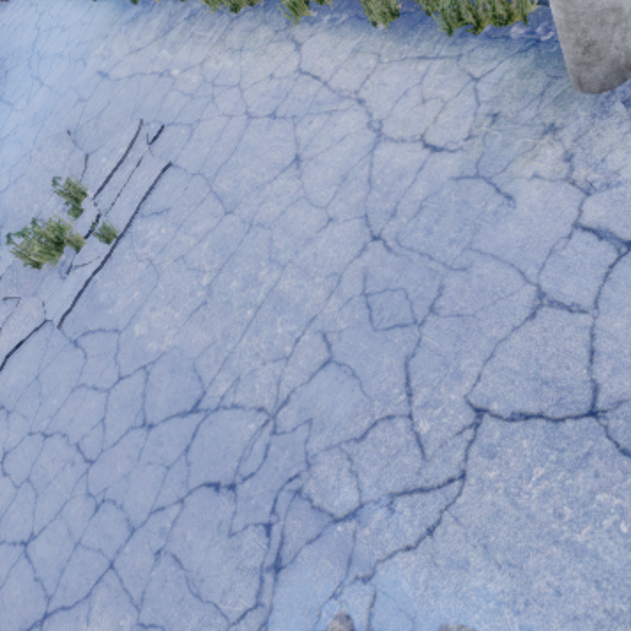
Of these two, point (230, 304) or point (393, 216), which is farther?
point (230, 304)

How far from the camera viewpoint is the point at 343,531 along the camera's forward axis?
11.9ft

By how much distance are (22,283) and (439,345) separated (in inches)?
249

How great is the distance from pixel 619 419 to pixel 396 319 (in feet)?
5.72

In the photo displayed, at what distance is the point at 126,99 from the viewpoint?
8.99 m

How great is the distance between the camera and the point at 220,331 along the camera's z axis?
5.32m

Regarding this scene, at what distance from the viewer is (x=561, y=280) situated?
3.54m

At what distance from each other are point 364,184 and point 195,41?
477 centimetres

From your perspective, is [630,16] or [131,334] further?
[131,334]

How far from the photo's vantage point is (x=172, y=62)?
865 centimetres

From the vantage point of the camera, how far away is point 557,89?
4307mm

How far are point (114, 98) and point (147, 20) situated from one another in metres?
1.62

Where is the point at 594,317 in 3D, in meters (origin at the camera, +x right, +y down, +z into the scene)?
(1.71, 0.01, 3.29)

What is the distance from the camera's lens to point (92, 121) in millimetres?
9351

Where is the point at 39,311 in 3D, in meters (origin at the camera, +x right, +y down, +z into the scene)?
(-3.31, 0.01, 7.44)

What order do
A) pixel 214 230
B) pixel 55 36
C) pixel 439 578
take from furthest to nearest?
pixel 55 36 → pixel 214 230 → pixel 439 578

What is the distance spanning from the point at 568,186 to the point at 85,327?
207 inches

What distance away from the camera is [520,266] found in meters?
3.77

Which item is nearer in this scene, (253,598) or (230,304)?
(253,598)

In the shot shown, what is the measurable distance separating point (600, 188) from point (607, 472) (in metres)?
1.91

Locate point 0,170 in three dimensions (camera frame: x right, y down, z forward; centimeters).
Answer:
(-525, -238, 1071)

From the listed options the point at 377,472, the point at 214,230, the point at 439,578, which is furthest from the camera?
the point at 214,230

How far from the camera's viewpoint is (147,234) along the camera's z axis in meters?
6.87
